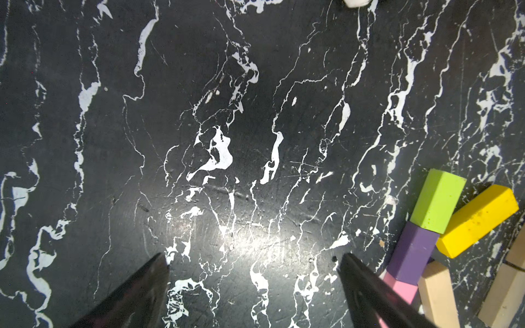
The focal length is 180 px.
true length of the neighbour block at <414, 247> (inches) = 2.4
physical length of the lime green block at <443, 185> (inches) = 2.3
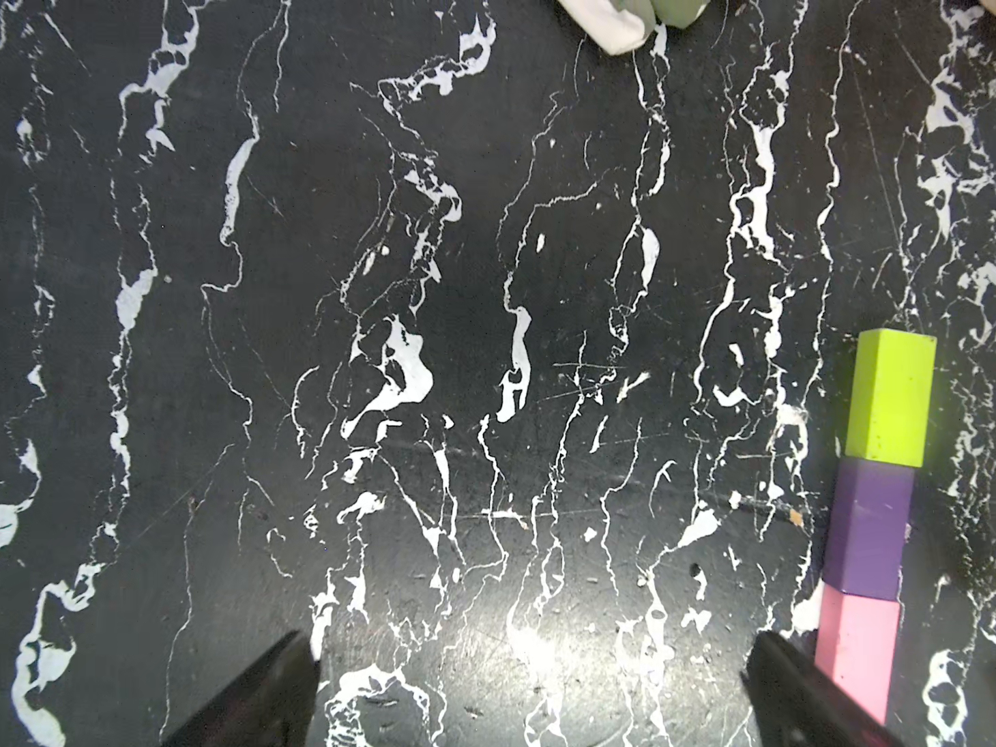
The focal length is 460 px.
true length of the purple block at <874, 487> (inches) = 2.4
